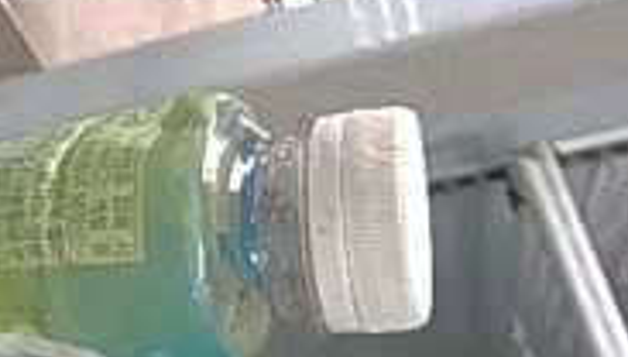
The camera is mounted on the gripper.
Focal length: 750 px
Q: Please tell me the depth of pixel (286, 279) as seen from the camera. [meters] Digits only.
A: 0.121
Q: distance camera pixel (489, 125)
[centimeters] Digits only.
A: 34.2
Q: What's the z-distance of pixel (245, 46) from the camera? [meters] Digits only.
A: 0.314
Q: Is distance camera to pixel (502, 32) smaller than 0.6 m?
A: yes
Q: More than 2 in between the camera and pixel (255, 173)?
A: yes
